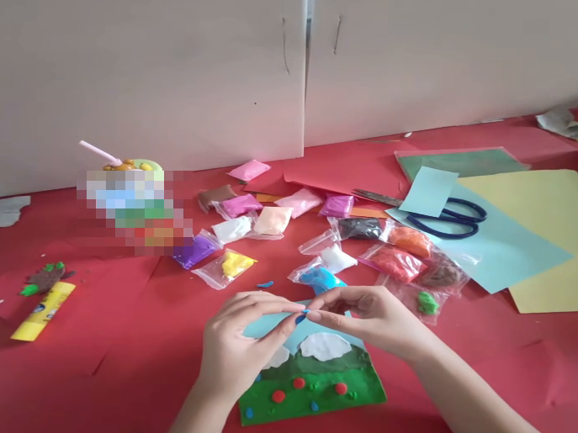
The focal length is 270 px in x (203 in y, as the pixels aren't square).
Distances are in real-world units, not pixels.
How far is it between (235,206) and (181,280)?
17.4 cm

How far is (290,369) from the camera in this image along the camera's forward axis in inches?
11.35

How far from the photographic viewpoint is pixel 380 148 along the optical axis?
1.868 feet

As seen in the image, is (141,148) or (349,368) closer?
(349,368)

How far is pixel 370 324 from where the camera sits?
0.23 metres

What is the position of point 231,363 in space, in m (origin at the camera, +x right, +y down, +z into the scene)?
(-0.048, 0.162, 0.212)

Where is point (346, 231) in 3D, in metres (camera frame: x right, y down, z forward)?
(0.084, 0.030, 0.400)

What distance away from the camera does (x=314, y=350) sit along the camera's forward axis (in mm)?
301

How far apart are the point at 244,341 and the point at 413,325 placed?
0.483ft

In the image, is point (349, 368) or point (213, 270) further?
point (213, 270)

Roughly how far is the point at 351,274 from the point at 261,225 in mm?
166

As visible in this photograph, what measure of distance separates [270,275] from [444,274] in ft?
0.74

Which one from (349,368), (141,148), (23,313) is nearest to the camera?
(349,368)

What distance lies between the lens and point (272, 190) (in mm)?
504

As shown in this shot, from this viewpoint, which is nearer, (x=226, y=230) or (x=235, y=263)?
(x=235, y=263)

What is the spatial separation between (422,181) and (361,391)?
1.347 feet

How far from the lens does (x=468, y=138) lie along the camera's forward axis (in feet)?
1.90

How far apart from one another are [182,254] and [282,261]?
14.9 centimetres

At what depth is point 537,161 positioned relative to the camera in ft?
1.69

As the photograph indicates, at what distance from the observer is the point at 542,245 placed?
1.245 ft

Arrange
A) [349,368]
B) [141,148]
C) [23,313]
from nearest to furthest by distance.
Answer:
[349,368]
[23,313]
[141,148]

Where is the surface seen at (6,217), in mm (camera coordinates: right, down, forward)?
(-511, 3, 478)

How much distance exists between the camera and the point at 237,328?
218mm
